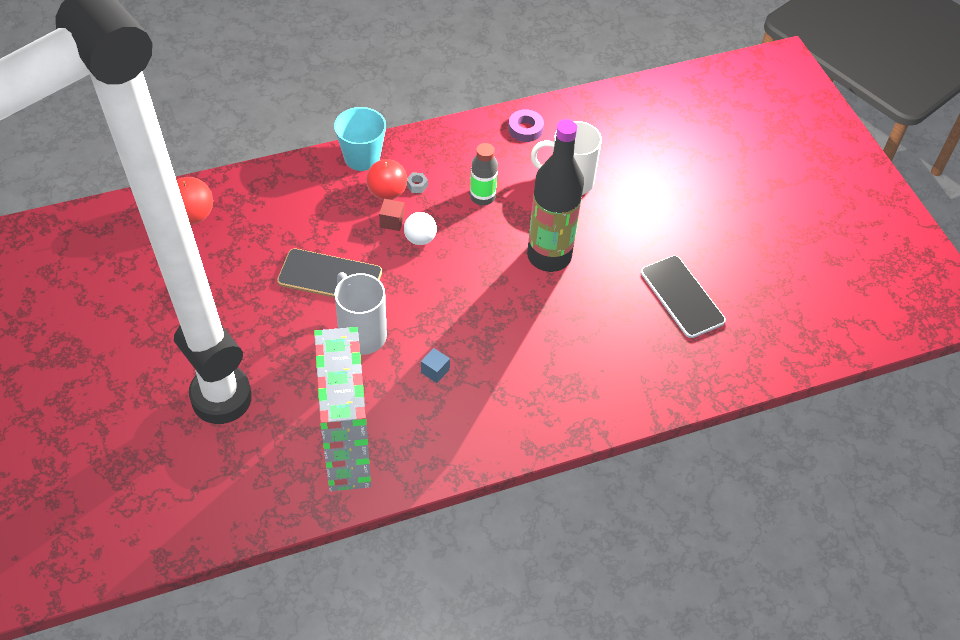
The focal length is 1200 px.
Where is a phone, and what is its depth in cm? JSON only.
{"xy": [319, 271], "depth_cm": 197.2}
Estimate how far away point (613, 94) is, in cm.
225.3
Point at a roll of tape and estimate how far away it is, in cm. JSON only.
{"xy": [526, 132], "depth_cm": 216.0}
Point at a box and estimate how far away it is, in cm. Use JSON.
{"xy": [342, 408], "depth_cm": 160.3}
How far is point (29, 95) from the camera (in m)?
1.23
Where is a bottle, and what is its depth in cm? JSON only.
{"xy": [483, 175], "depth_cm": 201.8}
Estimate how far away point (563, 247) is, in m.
1.96
